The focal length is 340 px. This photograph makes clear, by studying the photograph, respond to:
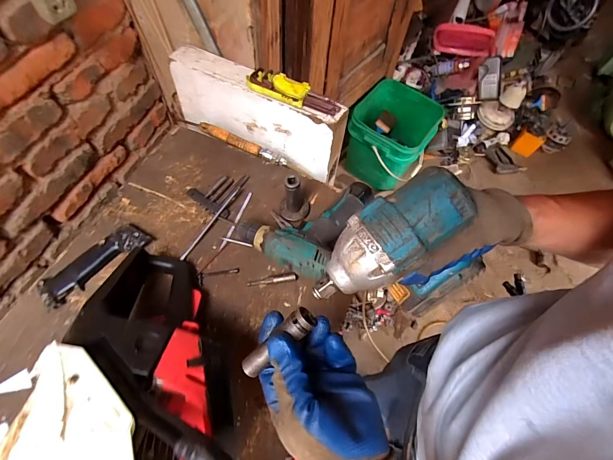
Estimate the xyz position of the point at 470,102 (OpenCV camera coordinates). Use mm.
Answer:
(777, -604, 1616)

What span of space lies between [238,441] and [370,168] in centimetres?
121.5

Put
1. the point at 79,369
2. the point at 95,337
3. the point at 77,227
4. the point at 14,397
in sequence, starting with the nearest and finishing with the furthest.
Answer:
the point at 79,369, the point at 95,337, the point at 14,397, the point at 77,227

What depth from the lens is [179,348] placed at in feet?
1.278

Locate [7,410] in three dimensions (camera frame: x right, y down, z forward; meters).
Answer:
(-0.412, 0.248, 0.468)

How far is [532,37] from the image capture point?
173.0cm

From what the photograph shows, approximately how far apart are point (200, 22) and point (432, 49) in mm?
1697

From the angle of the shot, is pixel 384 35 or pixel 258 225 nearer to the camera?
pixel 258 225

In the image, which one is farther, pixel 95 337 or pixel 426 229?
pixel 95 337

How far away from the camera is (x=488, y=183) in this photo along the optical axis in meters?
1.618

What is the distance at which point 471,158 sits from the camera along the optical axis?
5.338 feet

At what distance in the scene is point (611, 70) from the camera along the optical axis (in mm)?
1739

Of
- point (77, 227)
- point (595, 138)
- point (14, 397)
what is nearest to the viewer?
point (14, 397)

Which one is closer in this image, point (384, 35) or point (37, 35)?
point (37, 35)

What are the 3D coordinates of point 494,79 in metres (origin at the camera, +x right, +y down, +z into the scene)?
(0.886, -0.710, 1.604)

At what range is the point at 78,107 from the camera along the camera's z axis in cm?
70.0

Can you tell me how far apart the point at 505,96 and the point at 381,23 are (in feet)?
2.571

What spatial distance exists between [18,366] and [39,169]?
14.82 inches

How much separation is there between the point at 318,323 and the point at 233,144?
0.472m

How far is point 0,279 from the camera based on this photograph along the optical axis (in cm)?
66.8

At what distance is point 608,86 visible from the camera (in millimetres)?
1771

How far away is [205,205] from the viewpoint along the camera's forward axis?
0.619 meters

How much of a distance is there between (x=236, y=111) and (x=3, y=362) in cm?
55.5
